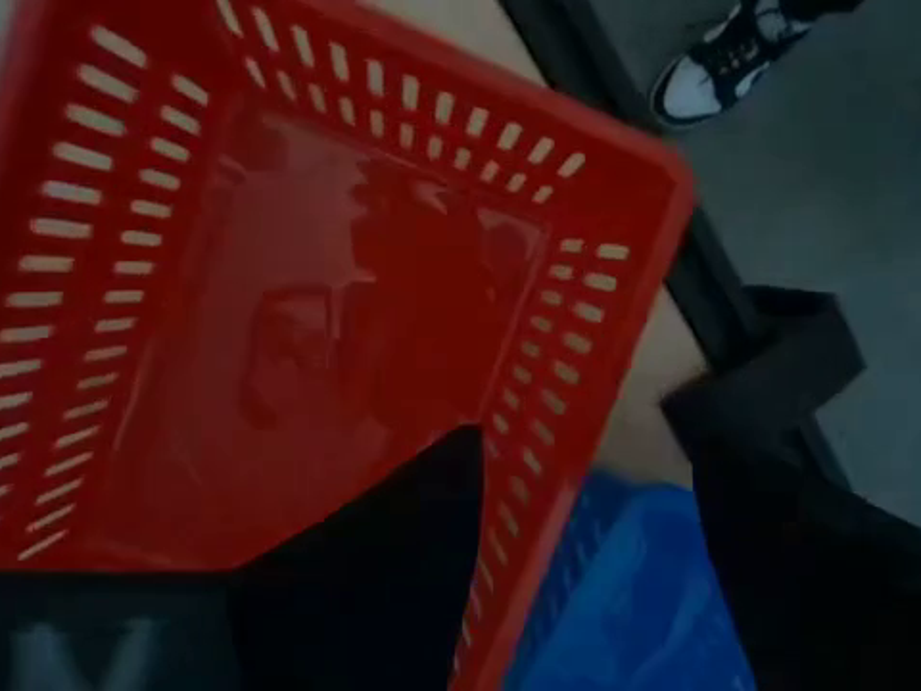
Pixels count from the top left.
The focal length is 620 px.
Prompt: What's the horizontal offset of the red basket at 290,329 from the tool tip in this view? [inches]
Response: My estimate is 3.0 in left.

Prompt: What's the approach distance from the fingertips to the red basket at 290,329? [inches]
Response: Looks like 2.3 in.

